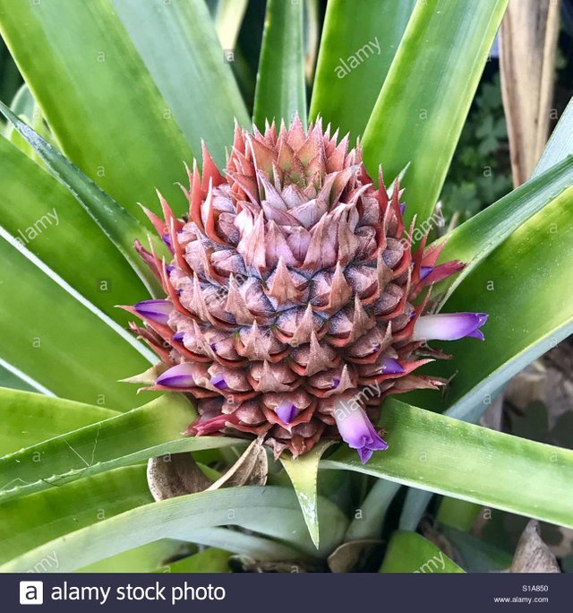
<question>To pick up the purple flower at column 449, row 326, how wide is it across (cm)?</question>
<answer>0.7 centimetres</answer>
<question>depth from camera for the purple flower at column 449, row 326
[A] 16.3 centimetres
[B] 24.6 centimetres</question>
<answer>[B]</answer>
